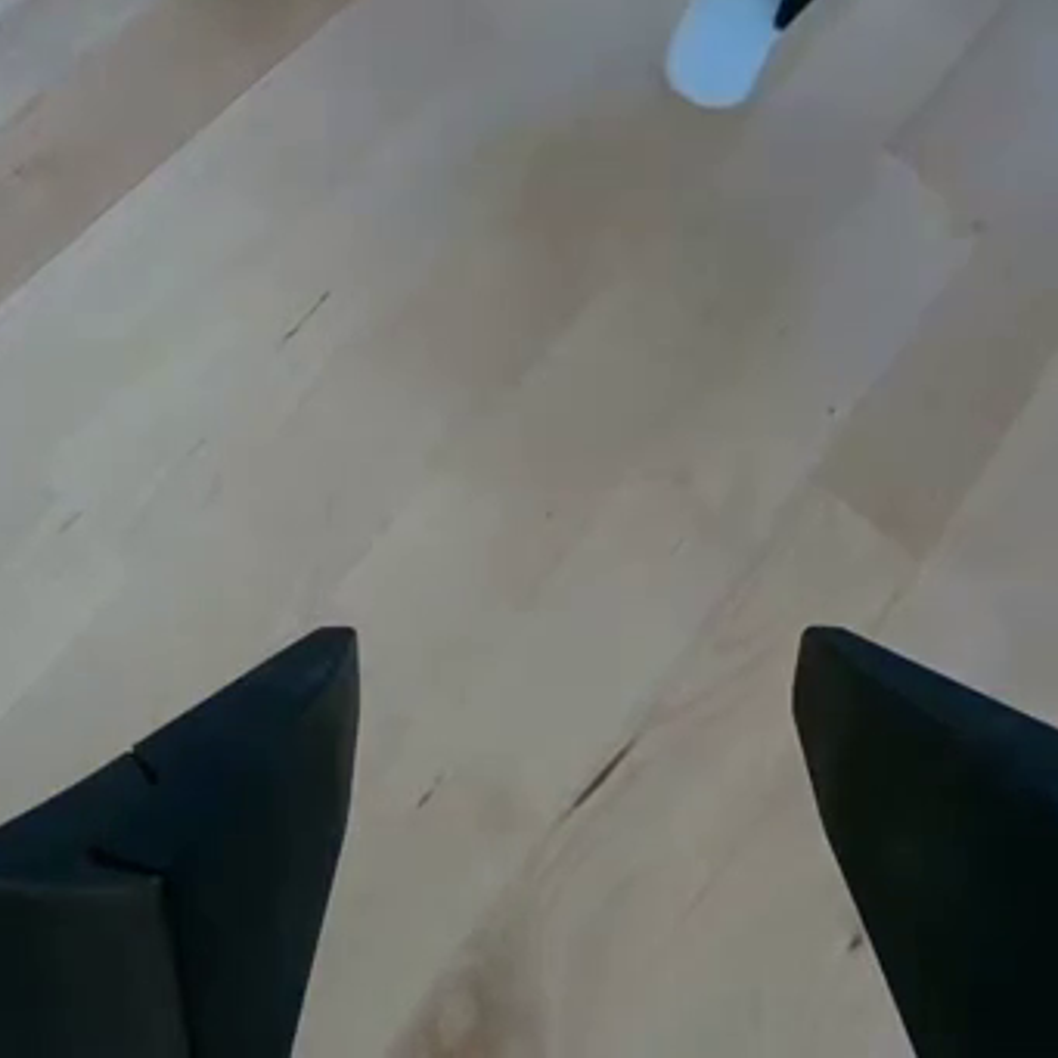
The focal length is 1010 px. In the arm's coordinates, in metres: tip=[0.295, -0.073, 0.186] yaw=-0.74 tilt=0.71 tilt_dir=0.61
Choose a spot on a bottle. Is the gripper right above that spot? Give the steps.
Bottle: pixel (727, 35)
Going straight down, the gripper lands at: (393, 795)
Offset right in the image ≈ 0.103 m
Offset up in the image ≈ 0.249 m
Image right, in the arm's axes = (cos(yaw), sin(yaw)) = (cos(-0.74), sin(-0.74)) = (0.738, -0.674)
Image up, in the arm's axes = (-sin(yaw), cos(yaw)) = (0.674, 0.738)
Move = offset right · image right + offset up · image up = 0.103 · (0.738, -0.674) + 0.249 · (0.674, 0.738) = (0.244, 0.114) m
Target = tip + move = (0.295, -0.073) + (0.244, 0.114) = (0.539, 0.041) m
Distance to move = √(0.244² + 0.114²) = 0.269 m
Lined up (within 0.02 m)? 0.269 ≥ 0.02, so no
